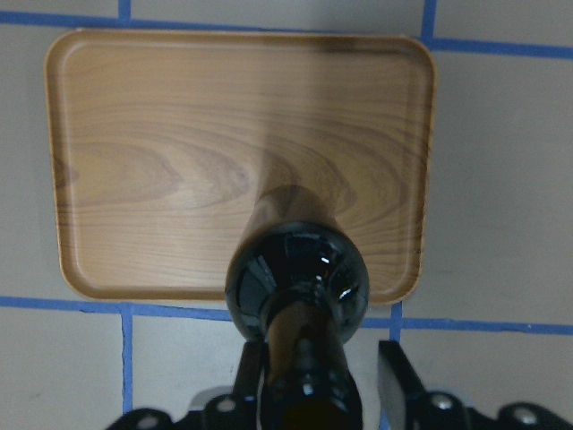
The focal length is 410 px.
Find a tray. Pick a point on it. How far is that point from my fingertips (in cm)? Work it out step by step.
Where the fingertips would meet: at (320, 365), depth: about 16.0 cm
Tray: at (175, 125), depth: about 34.1 cm
Ahead = object depth - fingertip depth = 34.1 - 16.0 = 18.1 cm
Right of the fingertips: about -10.6 cm
Down from the fingertips: about -13.1 cm
Distance = sqrt(ahead^2 + right^2 + down^2) = sqrt(18.1^2 + (-10.6)^2 + (-13.1)^2) = 24.7 cm
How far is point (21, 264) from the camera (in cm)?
36.3
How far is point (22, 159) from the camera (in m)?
0.35
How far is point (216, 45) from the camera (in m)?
0.33
